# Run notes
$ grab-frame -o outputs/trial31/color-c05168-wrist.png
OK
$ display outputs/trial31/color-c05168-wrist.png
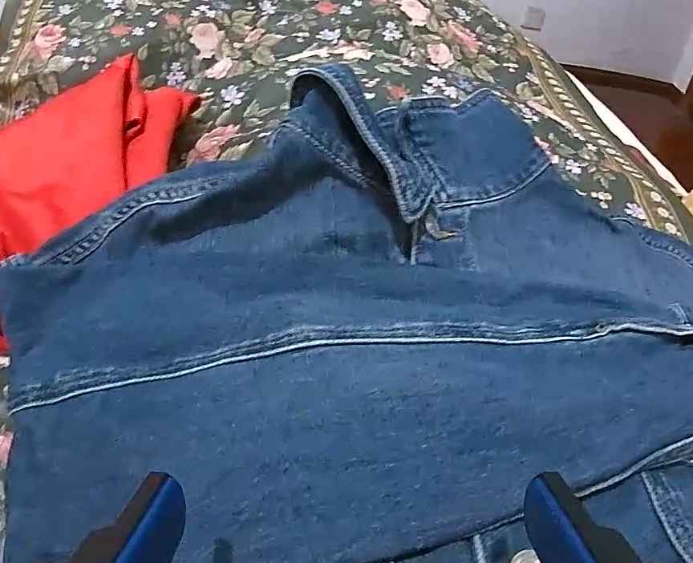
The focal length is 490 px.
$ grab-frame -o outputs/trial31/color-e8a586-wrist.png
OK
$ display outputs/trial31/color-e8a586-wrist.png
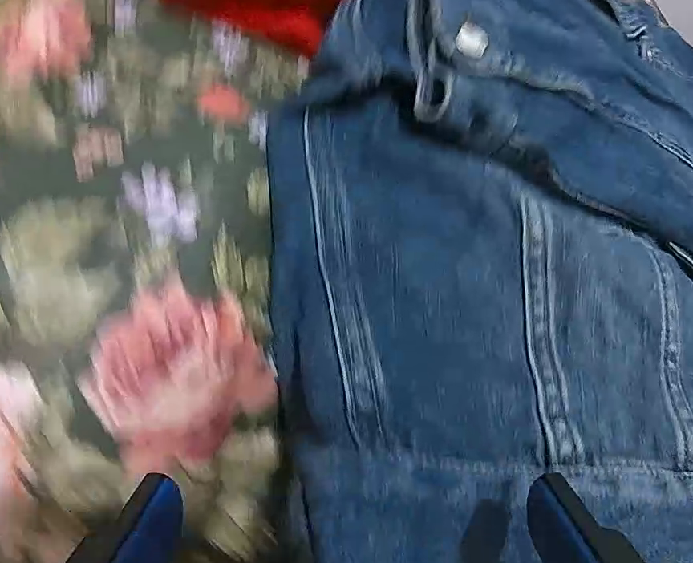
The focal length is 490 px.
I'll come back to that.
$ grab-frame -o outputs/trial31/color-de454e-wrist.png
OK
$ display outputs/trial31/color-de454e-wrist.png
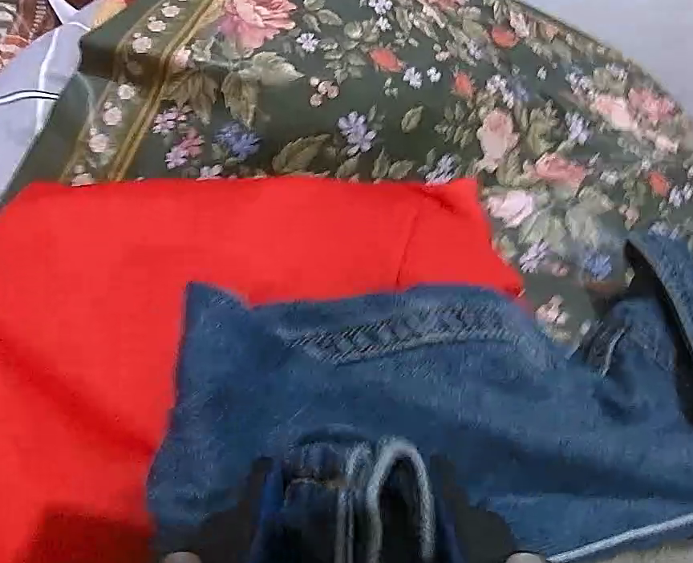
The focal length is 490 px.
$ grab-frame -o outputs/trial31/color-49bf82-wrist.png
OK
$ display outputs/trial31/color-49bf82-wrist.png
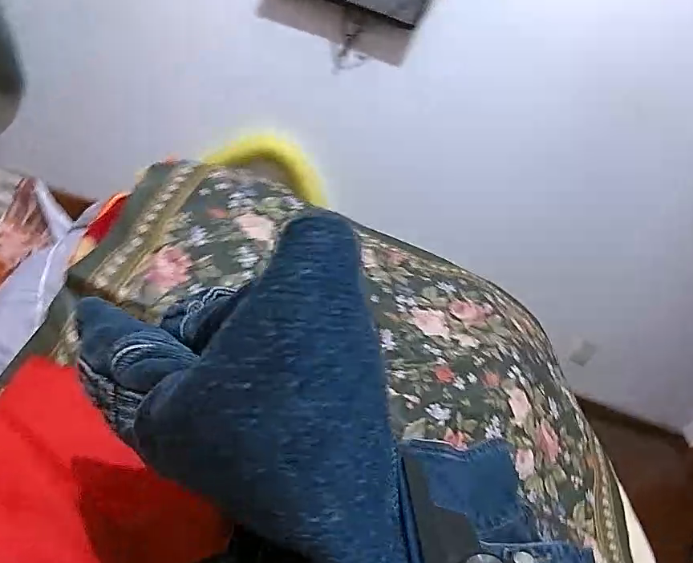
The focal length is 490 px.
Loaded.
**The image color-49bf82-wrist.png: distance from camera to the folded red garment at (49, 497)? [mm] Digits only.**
236

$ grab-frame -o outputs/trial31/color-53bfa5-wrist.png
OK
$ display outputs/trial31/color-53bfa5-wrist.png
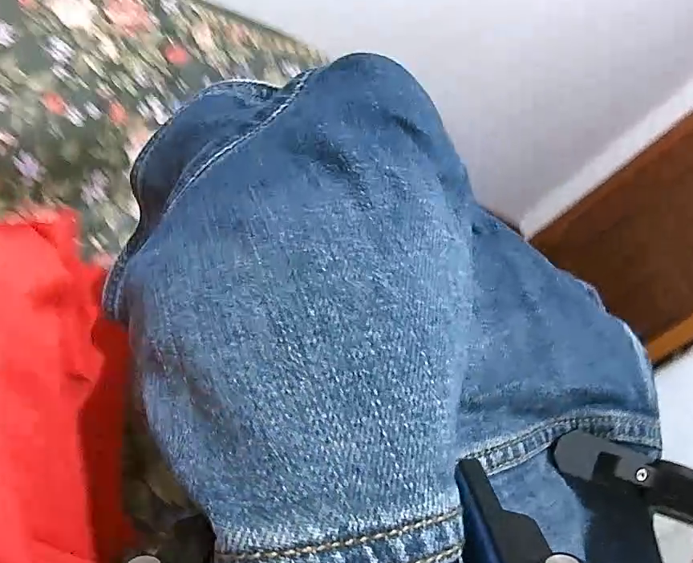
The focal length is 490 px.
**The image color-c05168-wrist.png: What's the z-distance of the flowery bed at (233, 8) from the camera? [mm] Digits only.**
530

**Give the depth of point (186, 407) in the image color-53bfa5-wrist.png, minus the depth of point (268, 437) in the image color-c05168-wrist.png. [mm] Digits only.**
-75

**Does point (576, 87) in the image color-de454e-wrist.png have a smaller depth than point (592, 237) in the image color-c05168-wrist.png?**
No.

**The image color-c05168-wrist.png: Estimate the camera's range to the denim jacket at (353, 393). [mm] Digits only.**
183

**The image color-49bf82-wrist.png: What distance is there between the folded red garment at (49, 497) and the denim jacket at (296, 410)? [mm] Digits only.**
267

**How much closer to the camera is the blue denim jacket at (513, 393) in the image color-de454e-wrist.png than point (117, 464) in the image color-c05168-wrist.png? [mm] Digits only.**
36

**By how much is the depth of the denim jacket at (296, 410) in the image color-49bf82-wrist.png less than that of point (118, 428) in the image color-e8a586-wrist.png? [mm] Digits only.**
60

